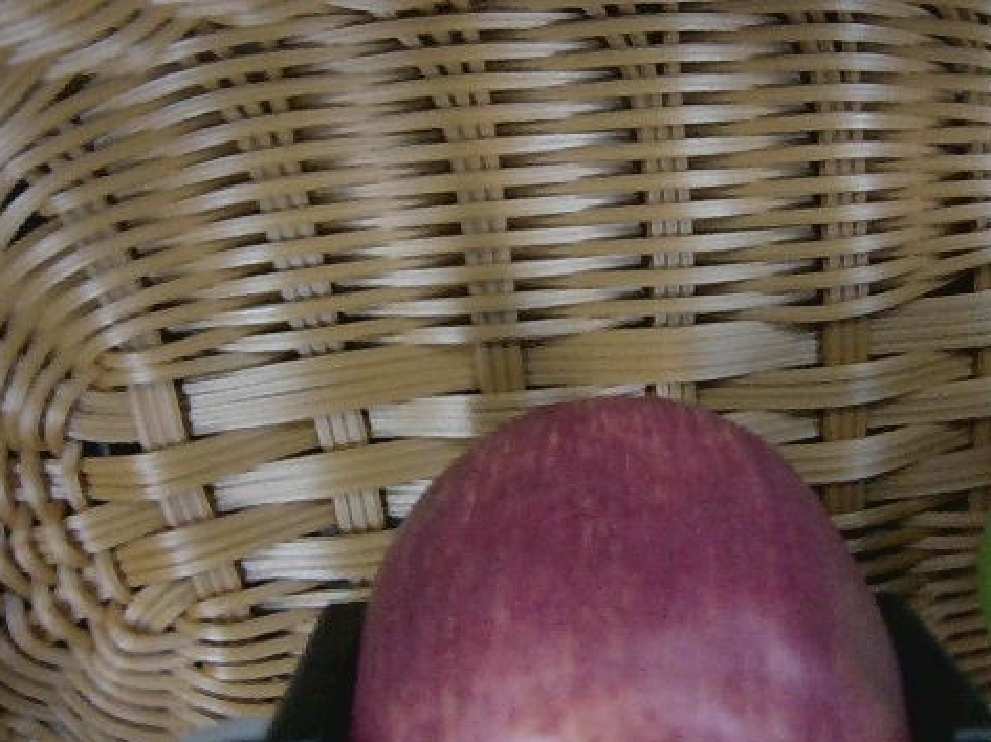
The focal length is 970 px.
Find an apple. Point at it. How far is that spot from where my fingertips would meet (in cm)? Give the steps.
Where the fingertips would meet: pixel (608, 636), depth ≈ 16.0 cm
Apple: pixel (623, 600), depth ≈ 11.7 cm
Forward = object depth - fingertip depth = 11.7 - 16.0 = -4.3 cm
Right of the fingertips ≈ -0.1 cm
Down from the fingertips ≈ -2.0 cm
Total distance = √(forward² + right² + down²) = √((-4.3)² + (-0.1)² + (-2.0)²) = 4.7 cm
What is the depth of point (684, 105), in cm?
17.9
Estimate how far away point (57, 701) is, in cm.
18.9
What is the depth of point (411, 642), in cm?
12.3
